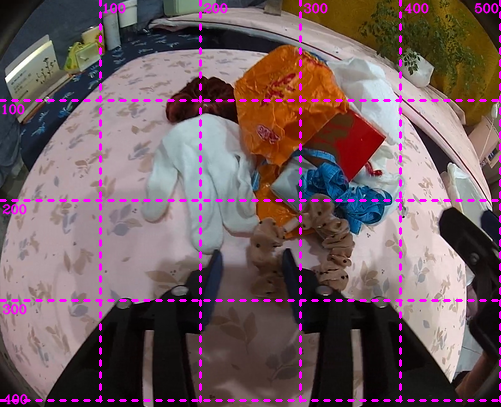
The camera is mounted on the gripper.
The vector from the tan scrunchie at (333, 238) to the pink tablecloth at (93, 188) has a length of 20.8 cm.
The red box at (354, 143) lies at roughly 12.4 cm from the camera.
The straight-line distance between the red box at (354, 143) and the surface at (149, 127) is 20.2 cm.
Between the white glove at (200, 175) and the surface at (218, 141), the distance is 3.0 cm.
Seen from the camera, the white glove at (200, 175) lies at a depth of 13.9 cm.
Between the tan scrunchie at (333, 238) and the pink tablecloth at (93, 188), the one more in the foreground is the tan scrunchie.
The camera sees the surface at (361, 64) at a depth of 12.3 cm.
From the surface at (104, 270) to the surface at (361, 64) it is 28.0 cm.
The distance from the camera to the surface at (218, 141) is 14.4 cm.
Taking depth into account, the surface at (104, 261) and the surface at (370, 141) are 22.0 cm apart.
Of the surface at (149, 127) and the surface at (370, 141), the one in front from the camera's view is the surface at (370, 141).
